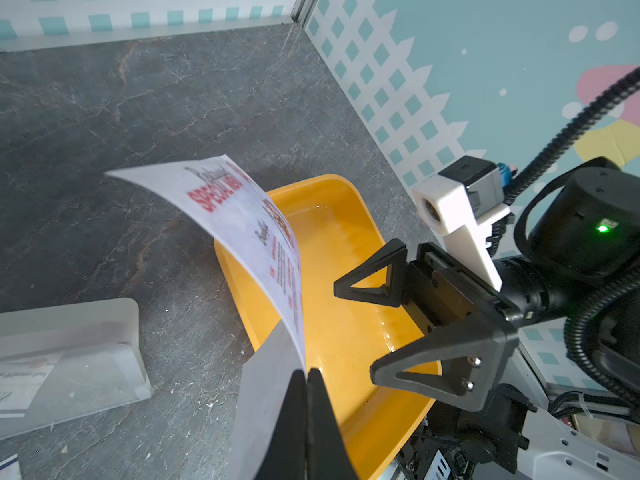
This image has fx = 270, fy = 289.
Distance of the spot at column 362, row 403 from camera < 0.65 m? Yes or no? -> yes
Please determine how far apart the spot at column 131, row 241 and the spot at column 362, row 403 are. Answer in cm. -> 39.2 cm
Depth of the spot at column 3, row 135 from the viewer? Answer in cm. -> 28.8 cm
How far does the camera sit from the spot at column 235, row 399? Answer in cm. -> 33.7 cm
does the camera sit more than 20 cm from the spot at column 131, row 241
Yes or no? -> yes
